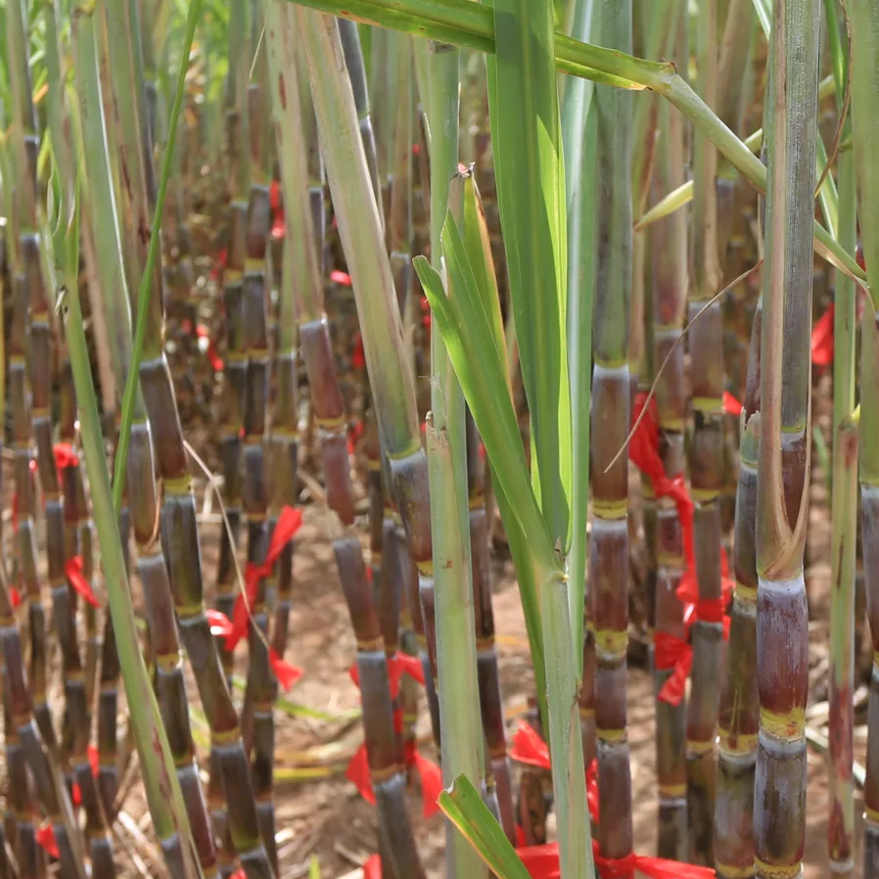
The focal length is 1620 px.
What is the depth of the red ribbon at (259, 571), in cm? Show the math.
Edge pixels: (302, 515), (220, 638)
True size ≈ 8.5 cm
Apparent size = √((302 − 220)² + (638 − 515)²) = 148 px
Depth = focal length × true size / apparent size = 1620 × 8.5 / 148 = 93.0 cm
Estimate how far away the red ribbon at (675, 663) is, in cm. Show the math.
Edge pixels: (673, 634), (673, 706)
True size ≈ 3.4 cm
Apparent size = 706 − 634 = 72 px
Depth = focal length × true size / apparent size = 1620 × 3.4 / 72 = 76.5 cm
